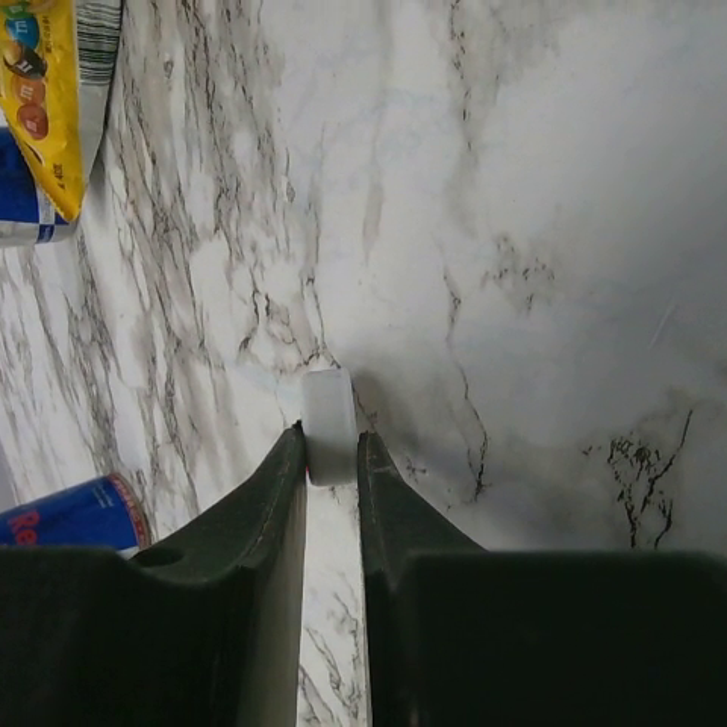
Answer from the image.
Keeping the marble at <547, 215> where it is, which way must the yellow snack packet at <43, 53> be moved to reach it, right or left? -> Right.
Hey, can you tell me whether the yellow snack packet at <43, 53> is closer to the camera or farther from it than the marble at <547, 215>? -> Farther.
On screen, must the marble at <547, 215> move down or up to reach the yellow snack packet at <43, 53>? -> Up.
